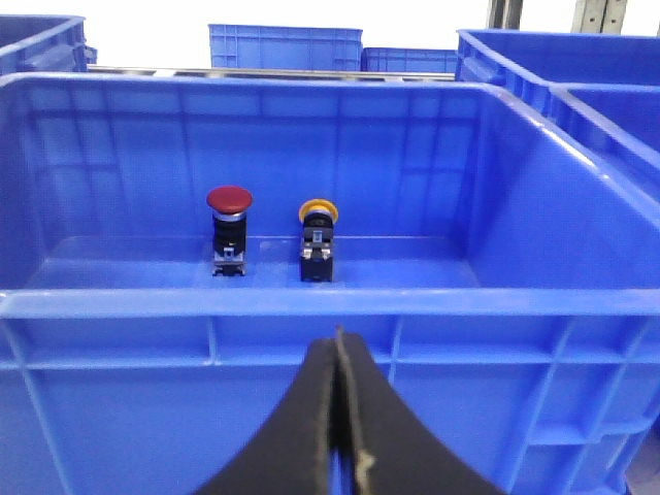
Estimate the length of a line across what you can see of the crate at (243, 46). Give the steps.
Real size ≈ 36.6 cm
Edge pixels: (211, 45), (361, 50)
Apparent size = sqrt((361 - 211)^2 + (50 - 45)^2) = 150 px
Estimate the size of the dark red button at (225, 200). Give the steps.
Real size ≈ 3.7 cm
Edge pixels: (206, 200), (252, 200)
Apparent size = 252 - 206 = 46 px
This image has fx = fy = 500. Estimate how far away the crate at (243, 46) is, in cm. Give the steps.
Depth = focal length * real size / apparent size = 500 * 36.6 / 150 = 122.0 cm
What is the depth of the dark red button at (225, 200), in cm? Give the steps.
Depth = focal length * real size / apparent size = 500 * 3.7 / 46 = 40.2 cm
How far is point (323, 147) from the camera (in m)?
0.458
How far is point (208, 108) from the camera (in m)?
0.435
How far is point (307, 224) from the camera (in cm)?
46.4
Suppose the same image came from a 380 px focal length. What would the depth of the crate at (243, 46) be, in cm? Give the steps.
Depth = focal length * real size / apparent size = 380 * 36.6 / 150 = 92.7 cm
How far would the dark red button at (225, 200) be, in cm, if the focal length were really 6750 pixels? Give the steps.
Depth = focal length * real size / apparent size = 6750 * 3.7 / 46 = 542.9 cm
